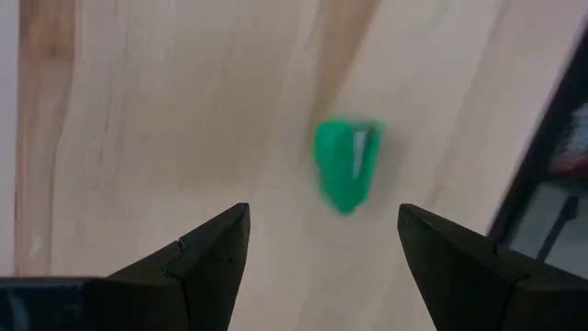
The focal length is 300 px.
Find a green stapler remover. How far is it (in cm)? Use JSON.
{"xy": [346, 165], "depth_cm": 12.6}
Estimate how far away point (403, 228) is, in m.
0.098
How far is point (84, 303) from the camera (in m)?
0.035
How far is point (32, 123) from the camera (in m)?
0.104
